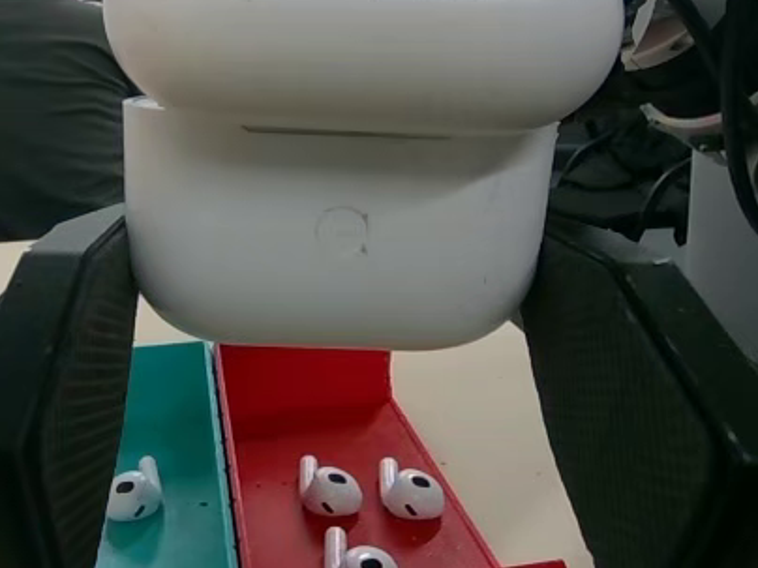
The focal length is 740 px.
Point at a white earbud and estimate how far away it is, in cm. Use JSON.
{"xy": [329, 492], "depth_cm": 27.0}
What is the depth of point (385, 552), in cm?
24.8
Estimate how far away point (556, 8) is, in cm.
7.2
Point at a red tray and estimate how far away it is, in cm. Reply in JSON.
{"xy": [447, 555], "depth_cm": 24.4}
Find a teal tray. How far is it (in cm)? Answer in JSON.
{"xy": [184, 548], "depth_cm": 25.5}
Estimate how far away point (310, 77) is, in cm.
7.4
